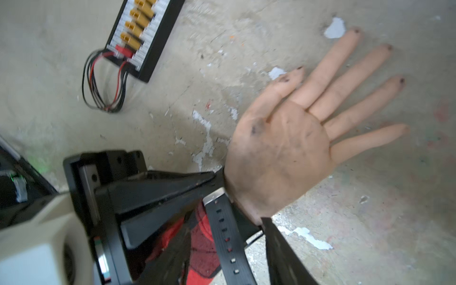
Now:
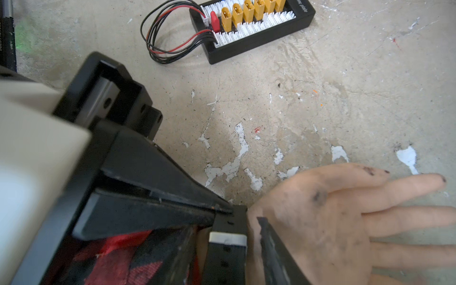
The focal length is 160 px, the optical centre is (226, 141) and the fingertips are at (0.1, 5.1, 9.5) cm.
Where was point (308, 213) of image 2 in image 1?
[254, 145]
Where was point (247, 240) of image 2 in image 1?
[226, 188]
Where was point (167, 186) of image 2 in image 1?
[158, 193]
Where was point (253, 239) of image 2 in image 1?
[232, 183]
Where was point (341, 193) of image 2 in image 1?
[280, 107]
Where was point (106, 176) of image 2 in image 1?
[120, 214]
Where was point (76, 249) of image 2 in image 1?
[142, 254]
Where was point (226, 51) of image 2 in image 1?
[148, 65]
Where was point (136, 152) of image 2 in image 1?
[122, 193]
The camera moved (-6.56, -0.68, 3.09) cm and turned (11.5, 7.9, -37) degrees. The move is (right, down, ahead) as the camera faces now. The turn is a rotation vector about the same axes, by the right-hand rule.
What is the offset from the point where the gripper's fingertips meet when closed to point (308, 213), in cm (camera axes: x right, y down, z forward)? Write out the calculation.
In image 1: (254, 145)
Lens distortion: small
Corrected for the turn = (254, 145) rotated by (-11.5, -7.9, 37) degrees = (215, 185)
Shift in x = 215 - 308 = -93 px
Pixels from centre = 215 - 226 = -11 px
Depth = (focal length · move right - pixels from centre · move ahead) / shift = (160 · (-6.56) - (-11) · 3.09) / (-93) = (-1049.6 - (-33.99)) / (-93) = -1015.61 / (-93) = 10.9 cm
Right of the camera ≈ 5.5 cm
Down from the camera ≈ 4.6 cm
From the fingertips = (right, down, depth) - fingertips = (5.5, 4.6, 10.9) - (0.1, 5.1, 9.5) = (5.4, -0.5, 1.4) cm
Between the fingers? no
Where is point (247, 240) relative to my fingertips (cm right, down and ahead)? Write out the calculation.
In image 1: (226, 188)
Lens distortion: small
Corrected for the turn = (226, 188) rotated by (-11.5, -7.9, 37) degrees = (162, 207)
Shift in x = 162 - 247 = -85 px
Pixels from centre = 162 - 226 = -64 px
Depth = (focal length · move right - pixels from centre · move ahead) / shift = (160 · (-6.56) - (-64) · 3.09) / (-85) = (-1049.6 - (-197.76)) / (-85) = -851.84 / (-85) = 10.0 cm
Right of the camera ≈ 1.3 cm
Down from the camera ≈ 5.7 cm
From the fingertips = (right, down, depth) - fingertips = (1.3, 5.7, 10.0) - (0.1, 5.1, 9.5) = (1.2, 0.6, 0.5) cm
Between the fingers? yes
